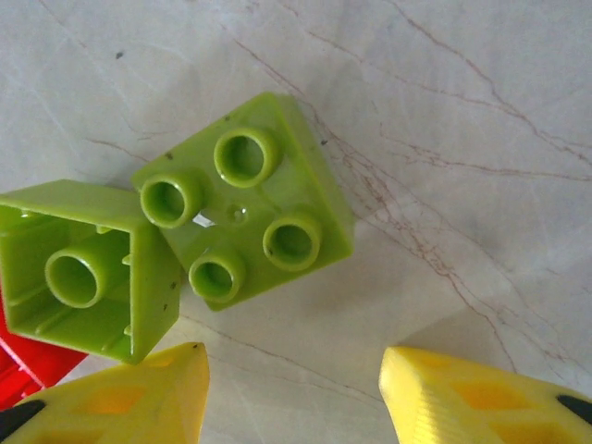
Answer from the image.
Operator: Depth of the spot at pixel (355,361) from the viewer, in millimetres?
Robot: 92
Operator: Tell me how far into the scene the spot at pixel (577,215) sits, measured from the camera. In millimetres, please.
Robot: 72
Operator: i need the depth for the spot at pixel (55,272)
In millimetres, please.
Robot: 75
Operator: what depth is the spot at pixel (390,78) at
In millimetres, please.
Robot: 71
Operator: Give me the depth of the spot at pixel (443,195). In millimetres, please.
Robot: 76
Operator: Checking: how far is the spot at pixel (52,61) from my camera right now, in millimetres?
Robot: 83
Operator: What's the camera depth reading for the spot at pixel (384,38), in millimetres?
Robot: 69
